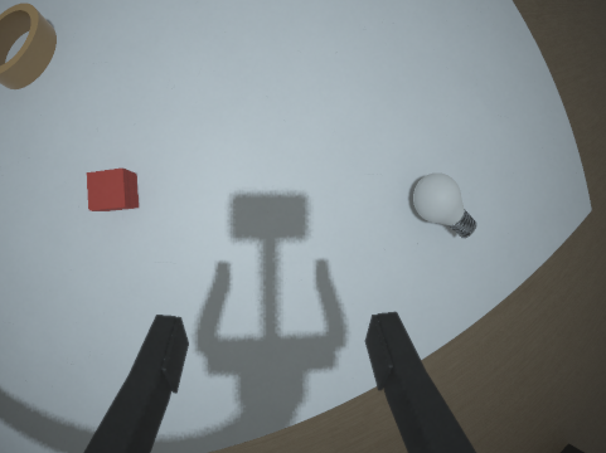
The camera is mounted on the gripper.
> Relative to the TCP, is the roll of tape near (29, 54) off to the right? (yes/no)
No.
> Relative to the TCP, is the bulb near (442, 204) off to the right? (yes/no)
Yes.
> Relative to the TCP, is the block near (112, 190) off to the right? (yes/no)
No.
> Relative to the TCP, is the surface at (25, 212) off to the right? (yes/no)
No.
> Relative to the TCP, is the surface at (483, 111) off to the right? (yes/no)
Yes.
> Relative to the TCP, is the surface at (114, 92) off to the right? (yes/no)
No.
